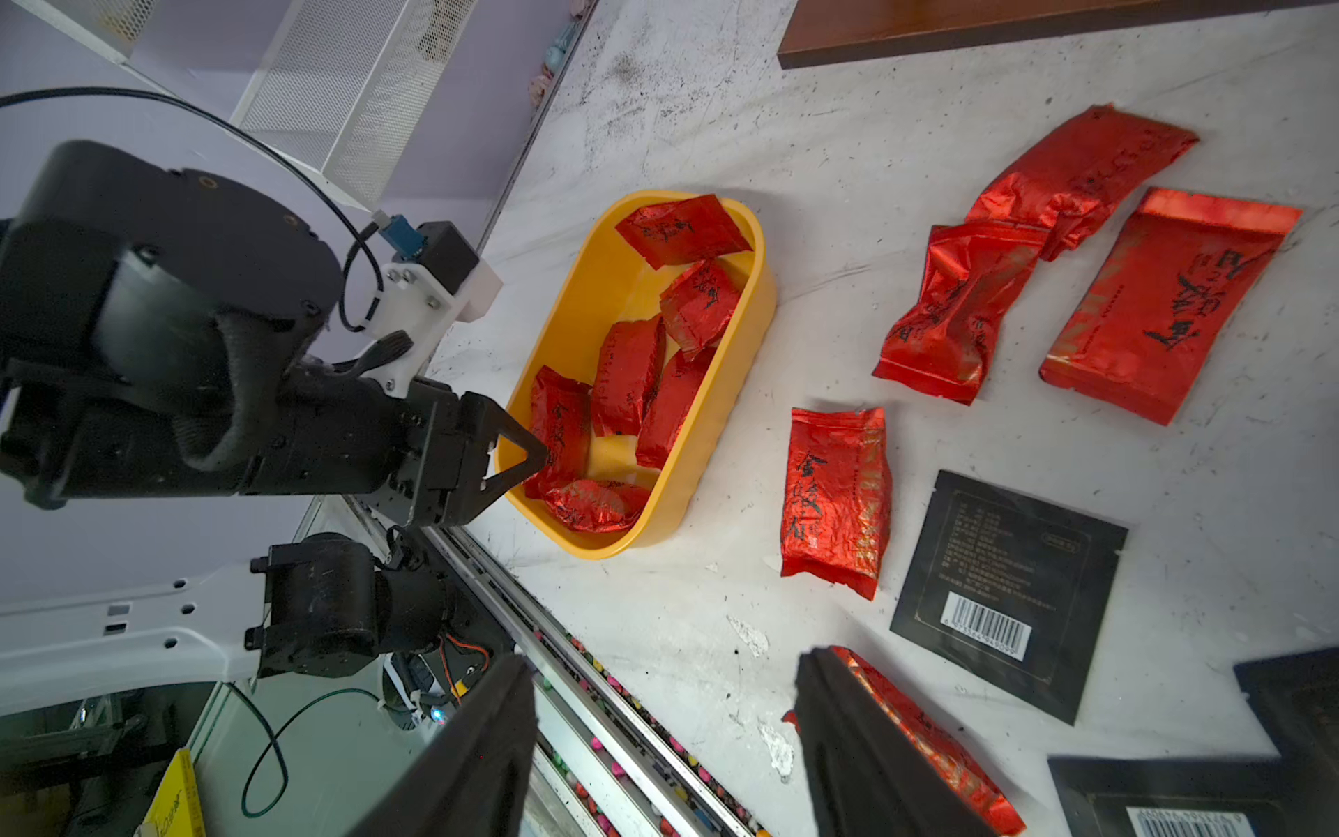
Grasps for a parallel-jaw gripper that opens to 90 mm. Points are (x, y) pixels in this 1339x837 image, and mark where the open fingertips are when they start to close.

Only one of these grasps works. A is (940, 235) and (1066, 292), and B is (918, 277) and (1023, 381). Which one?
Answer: A

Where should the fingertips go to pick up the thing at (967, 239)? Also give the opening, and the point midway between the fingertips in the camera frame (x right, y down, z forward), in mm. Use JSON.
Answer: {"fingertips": [[921, 236], [1077, 294]], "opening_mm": 88, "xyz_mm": [193, -79, 273]}

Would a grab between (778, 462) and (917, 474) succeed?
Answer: Yes

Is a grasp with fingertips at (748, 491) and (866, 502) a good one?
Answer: No

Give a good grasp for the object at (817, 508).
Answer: [[776, 492], [914, 507]]

